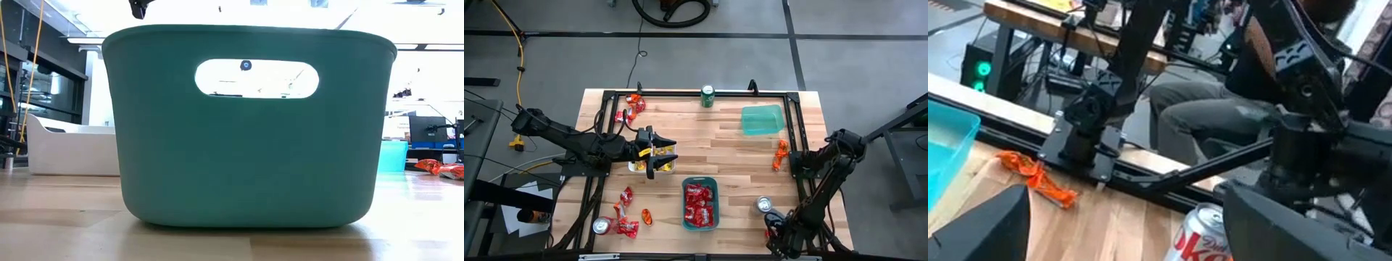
the point at (1222, 119) depth estimate ... 1.93 meters
the point at (1325, 188) → the point at (1234, 115) length ... 1.44 meters
3D distance between the point at (1363, 144) and the point at (1103, 18) ... 1.63 meters
the point at (1234, 115) minus the point at (1325, 188) depth ... 1.42 meters
farther from lens, the point at (1363, 144) or the point at (1103, 18) ... The point at (1103, 18)
the point at (1310, 175) z-depth ... 0.52 meters
depth at the point at (1058, 39) ... 1.67 meters
